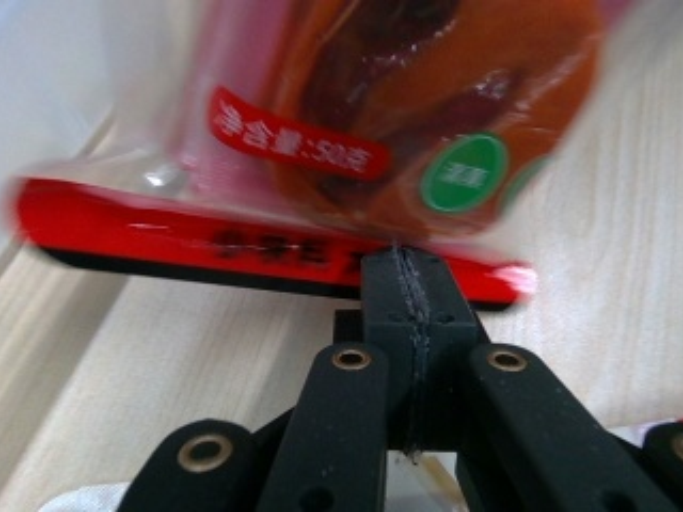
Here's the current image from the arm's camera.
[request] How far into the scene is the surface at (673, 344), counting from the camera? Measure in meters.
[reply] The camera is 0.122 meters from the surface at (673, 344).
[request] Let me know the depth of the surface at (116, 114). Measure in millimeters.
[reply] Roughly 135 millimeters from the viewpoint.
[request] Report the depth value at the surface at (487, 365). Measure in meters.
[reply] 0.064 meters from the camera.
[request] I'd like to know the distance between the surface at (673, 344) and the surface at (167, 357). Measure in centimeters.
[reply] Around 13.3 centimeters, point to point.
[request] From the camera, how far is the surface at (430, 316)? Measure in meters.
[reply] I'd estimate 0.071 meters.
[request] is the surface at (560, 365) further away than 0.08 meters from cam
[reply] Yep
